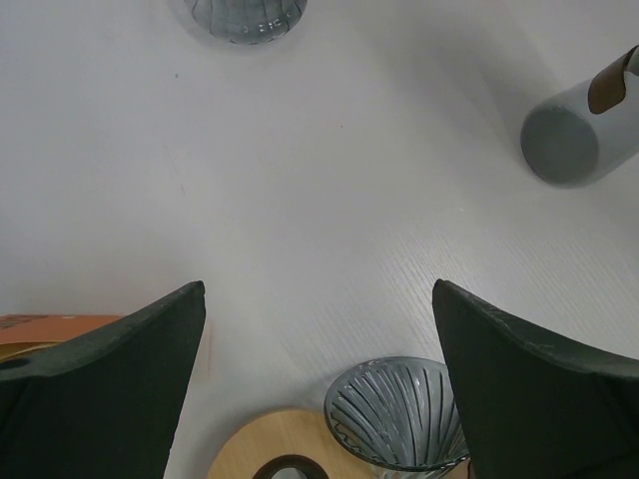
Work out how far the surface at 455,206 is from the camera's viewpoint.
approx. 34.8 centimeters

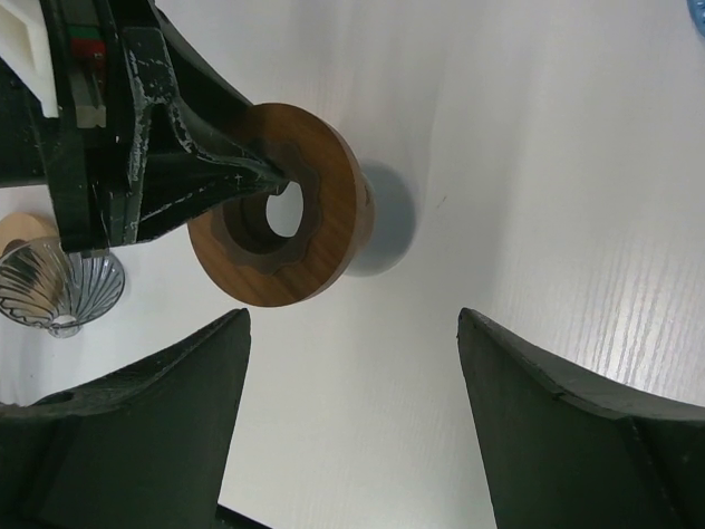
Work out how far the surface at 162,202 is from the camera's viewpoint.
approx. 18.4 centimeters

